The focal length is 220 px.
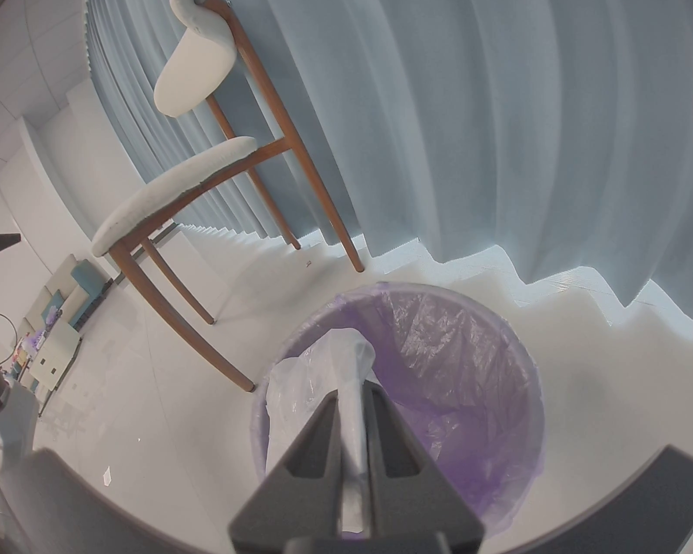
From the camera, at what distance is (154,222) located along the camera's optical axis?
0.945 ft

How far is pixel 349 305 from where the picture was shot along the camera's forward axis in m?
0.226

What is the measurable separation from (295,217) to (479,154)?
0.645m

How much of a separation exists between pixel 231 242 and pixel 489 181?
4.370 feet

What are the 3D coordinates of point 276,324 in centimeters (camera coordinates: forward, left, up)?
(62.7, 20.2, -13.6)

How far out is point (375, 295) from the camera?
0.217 meters

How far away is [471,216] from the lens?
1.402 ft

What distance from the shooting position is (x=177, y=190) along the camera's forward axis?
0.949ft

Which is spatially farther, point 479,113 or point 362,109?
point 362,109

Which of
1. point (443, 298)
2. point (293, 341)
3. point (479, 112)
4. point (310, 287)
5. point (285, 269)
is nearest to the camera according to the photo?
point (443, 298)

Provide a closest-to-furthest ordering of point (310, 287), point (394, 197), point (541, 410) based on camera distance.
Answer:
point (541, 410), point (394, 197), point (310, 287)

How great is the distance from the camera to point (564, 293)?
36.3cm

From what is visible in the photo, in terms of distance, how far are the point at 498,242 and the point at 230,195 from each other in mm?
1060

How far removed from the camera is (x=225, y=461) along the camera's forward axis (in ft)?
1.196

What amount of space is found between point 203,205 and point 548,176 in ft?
5.741

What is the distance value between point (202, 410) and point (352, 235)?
638 millimetres

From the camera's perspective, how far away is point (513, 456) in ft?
0.297

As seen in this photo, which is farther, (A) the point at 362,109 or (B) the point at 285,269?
(B) the point at 285,269

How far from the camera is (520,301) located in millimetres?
401

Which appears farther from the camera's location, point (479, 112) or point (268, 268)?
point (268, 268)

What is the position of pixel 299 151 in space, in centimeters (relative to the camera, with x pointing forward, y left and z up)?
(43.8, 10.3, 26.8)

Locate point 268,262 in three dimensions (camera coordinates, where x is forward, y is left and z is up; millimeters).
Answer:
(908, 325, 59)

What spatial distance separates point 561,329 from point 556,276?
148 mm
